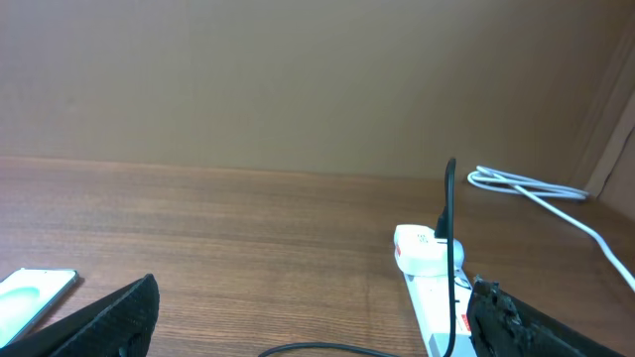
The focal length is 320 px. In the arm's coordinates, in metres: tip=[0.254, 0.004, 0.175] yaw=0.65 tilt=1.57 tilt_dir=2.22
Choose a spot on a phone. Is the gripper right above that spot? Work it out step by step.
Phone: pixel (34, 288)
Spot straight below the gripper: below the picture
Error right in the picture ~ -0.276 m
Error up in the picture ~ 0.172 m
Picture right, in the arm's axes = (cos(yaw), sin(yaw)) = (cos(0.65), sin(0.65)) = (0.796, 0.605)
Picture up, in the arm's axes = (-sin(yaw), cos(yaw)) = (-0.605, 0.796)
Move = error right * picture right + error up * picture up = -0.276 * (0.796, 0.605) + 0.172 * (-0.605, 0.796) = (-0.324, -0.030) m
New position = tip + move = (0.254, 0.004) + (-0.324, -0.030) = (-0.070, -0.026) m
Length of the move = sqrt((-0.324)**2 + (-0.030)**2) = 0.325 m
Lined up (within 0.02 m)? 0.325 >= 0.02, so no
